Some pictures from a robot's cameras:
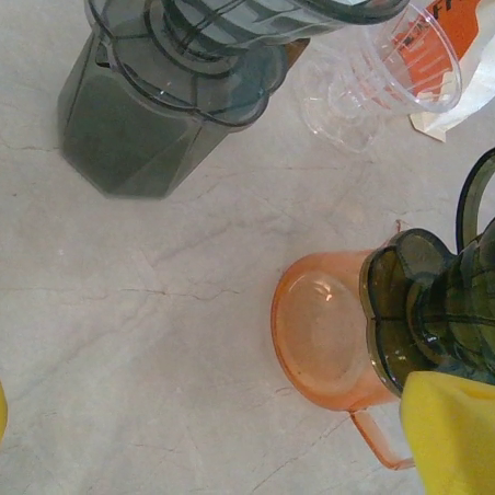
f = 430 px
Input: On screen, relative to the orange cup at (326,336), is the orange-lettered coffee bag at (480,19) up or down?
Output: Up.
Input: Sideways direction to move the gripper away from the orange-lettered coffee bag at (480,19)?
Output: Left.
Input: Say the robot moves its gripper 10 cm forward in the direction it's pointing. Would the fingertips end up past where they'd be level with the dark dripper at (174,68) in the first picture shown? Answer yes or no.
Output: No.
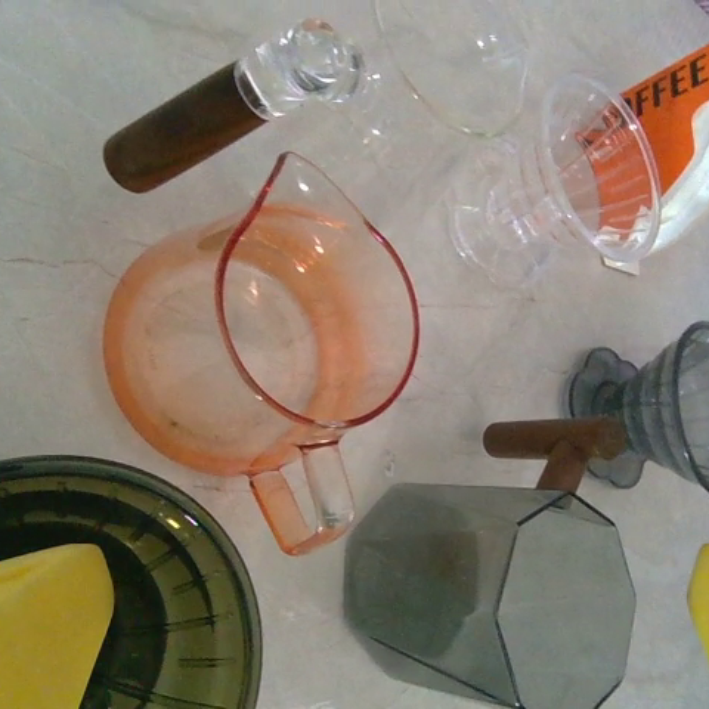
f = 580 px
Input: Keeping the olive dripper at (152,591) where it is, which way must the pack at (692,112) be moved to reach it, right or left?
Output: Left.
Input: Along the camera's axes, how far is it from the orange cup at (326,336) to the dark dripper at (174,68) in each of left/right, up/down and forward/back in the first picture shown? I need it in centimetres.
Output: 9.4 cm to the left, 13.7 cm up and 9.9 cm back.
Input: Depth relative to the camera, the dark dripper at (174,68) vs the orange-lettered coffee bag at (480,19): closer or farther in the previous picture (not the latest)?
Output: Closer.
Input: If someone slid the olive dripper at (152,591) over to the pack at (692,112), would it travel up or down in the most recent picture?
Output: Up.
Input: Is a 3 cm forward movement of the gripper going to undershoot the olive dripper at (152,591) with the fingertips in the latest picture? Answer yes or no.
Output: Yes.
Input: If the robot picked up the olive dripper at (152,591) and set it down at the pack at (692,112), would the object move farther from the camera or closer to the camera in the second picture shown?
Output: Farther.
